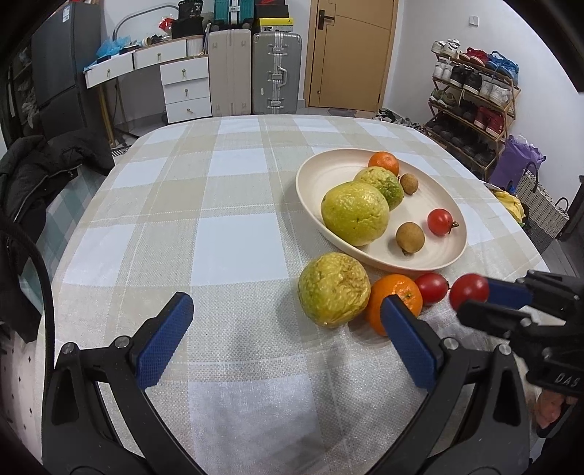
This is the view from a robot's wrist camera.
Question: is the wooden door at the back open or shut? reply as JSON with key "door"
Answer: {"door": "shut"}

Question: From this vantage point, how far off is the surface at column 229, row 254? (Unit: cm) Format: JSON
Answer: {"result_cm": 21.7}

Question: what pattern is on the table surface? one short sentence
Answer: It has a pale grid of large squares or checks.

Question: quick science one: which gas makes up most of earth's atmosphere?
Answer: Nitrogen

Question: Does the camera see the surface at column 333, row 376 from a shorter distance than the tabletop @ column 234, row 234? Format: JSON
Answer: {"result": true}

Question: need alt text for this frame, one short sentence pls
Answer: A robot gripper holds a small red fruit over a table with a bowl and assorted fruit.

